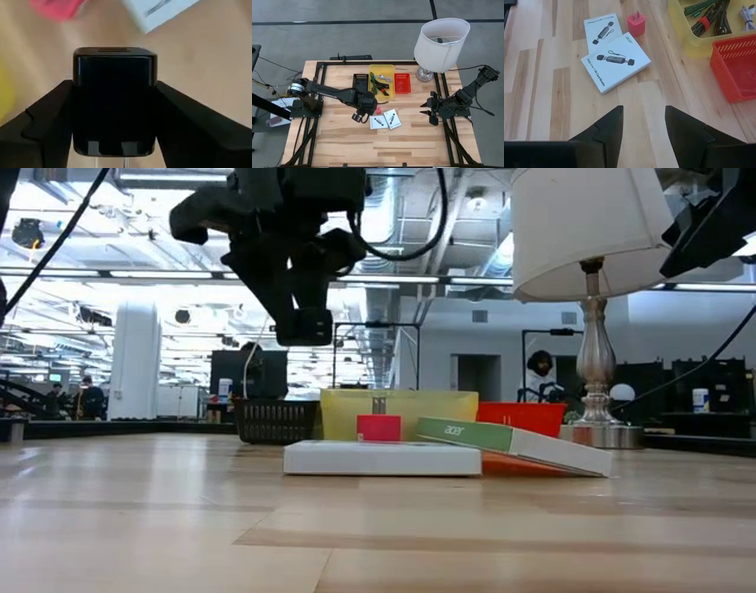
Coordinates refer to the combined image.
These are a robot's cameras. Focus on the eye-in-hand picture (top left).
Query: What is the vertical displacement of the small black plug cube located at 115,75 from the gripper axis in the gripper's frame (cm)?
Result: up by 1.5 cm
